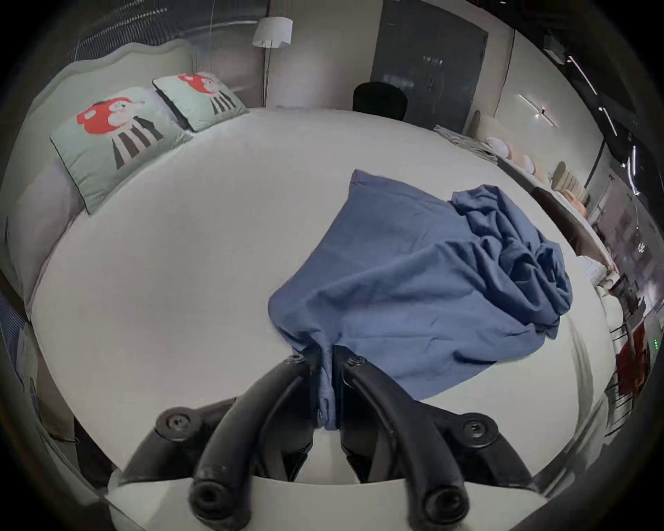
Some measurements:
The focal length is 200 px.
**Question:** Is the surface at (383,113) less than 200 centimetres away from where the picture was taken? Yes or no?
**Answer:** Yes

**Question:** At what distance from the camera does the surface at (245,133) appear? (Unit: cm) Tell me briefly.
**Answer:** Roughly 45.9 centimetres from the viewpoint.

**Question:** Looking at this photo, what's the depth of the surface at (417,384)? (Unit: cm) Tell me briefly.
**Answer:** 12.1 centimetres, roughly.

**Question:** Nearer to camera: the surface at (404,178), or the surface at (229,238)? Tell me briefly.
**Answer:** Should be the surface at (229,238).

**Question:** I'd like to know the distance between the surface at (417,384) and the surface at (245,133). (Unit: cm) Tell me briefly.
**Answer:** It's about 66.6 centimetres.

